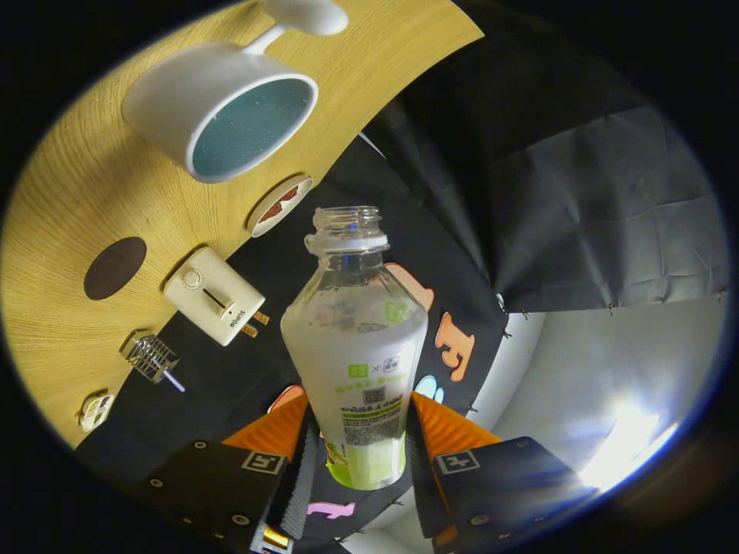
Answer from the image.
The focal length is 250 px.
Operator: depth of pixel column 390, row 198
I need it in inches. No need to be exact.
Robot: Estimated at 39 in.
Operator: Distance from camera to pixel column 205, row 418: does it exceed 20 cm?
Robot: yes
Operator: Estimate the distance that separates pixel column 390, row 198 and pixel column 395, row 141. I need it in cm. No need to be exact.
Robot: Looks like 28 cm.
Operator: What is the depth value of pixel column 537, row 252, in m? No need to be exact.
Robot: The depth is 1.01 m.
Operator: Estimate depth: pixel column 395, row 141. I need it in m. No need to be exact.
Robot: About 0.89 m from the camera.
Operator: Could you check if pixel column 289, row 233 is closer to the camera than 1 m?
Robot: yes
